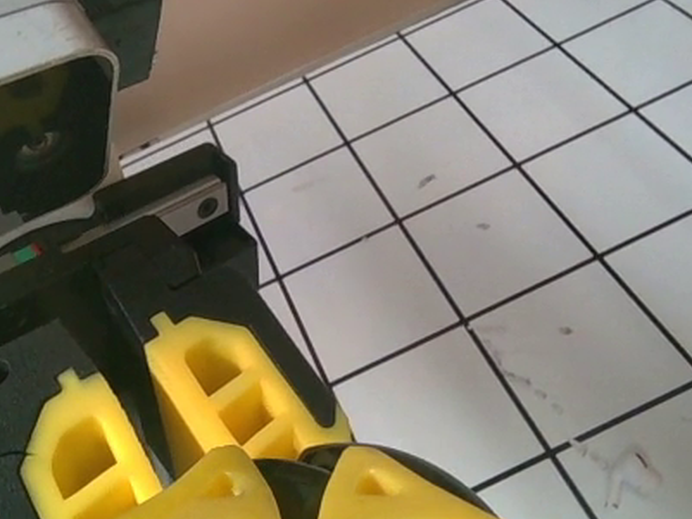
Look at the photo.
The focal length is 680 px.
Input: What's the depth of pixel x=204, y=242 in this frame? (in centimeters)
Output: 16.8
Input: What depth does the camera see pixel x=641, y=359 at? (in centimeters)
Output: 42.5
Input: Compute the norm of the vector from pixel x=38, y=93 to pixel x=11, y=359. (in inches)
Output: 2.3
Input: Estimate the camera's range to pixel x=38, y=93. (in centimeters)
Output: 8.6
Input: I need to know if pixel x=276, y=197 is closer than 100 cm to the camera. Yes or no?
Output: Yes
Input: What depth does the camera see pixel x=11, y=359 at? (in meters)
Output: 0.121
